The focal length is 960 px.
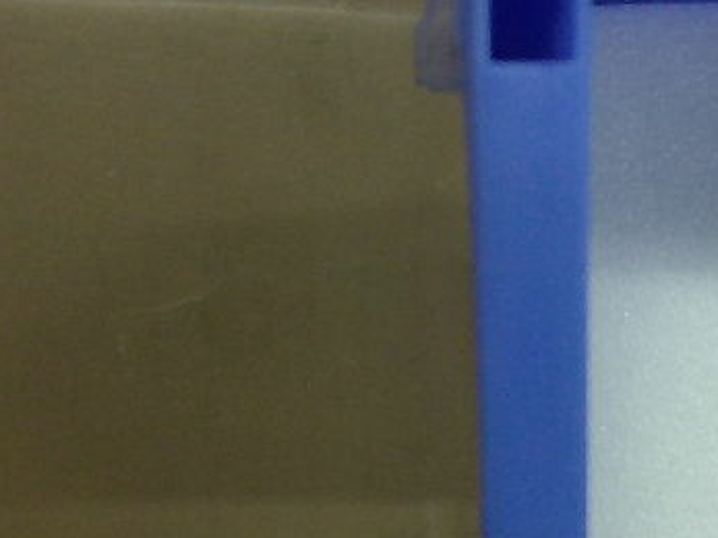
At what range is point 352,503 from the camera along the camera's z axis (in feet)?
1.240

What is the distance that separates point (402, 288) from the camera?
0.361 m

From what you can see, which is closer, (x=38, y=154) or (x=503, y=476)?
(x=503, y=476)

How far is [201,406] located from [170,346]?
26mm

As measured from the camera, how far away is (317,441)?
374mm

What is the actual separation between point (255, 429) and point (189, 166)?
10.2cm

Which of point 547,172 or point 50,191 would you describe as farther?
point 50,191

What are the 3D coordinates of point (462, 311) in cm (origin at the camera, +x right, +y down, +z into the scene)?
(3.9, 1.6, 36.1)

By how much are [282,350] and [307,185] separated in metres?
0.064

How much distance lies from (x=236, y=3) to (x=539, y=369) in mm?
275

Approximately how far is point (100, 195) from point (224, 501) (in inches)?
4.95

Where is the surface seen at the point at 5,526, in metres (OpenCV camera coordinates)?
(-0.138, 0.101, 0.391)

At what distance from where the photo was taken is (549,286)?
0.098m

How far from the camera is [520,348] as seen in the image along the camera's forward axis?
0.325 ft

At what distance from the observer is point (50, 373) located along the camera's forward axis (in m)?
0.378

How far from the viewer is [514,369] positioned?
10.0 cm

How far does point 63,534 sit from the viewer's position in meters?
0.389

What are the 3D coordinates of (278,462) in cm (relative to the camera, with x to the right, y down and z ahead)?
(-3.1, 7.6, 37.7)

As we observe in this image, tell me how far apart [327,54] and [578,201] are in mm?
263

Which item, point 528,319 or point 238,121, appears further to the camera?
point 238,121

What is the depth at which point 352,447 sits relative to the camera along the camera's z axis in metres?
0.374
